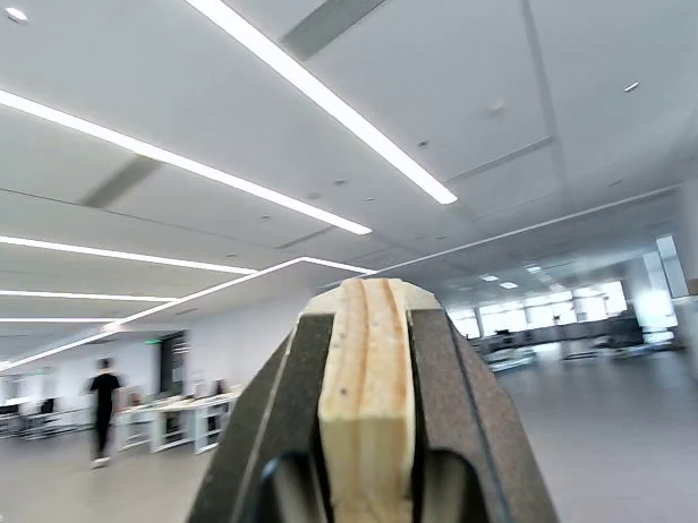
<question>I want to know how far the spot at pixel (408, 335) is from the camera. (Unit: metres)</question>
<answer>0.068</answer>
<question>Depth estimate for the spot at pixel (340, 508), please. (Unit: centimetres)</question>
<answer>6.1</answer>
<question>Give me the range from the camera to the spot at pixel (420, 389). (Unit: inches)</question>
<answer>2.4</answer>
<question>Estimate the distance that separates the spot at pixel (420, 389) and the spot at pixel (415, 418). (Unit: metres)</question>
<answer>0.005</answer>
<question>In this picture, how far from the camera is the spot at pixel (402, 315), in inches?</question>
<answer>2.8</answer>
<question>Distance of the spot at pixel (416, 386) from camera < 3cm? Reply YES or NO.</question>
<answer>NO</answer>
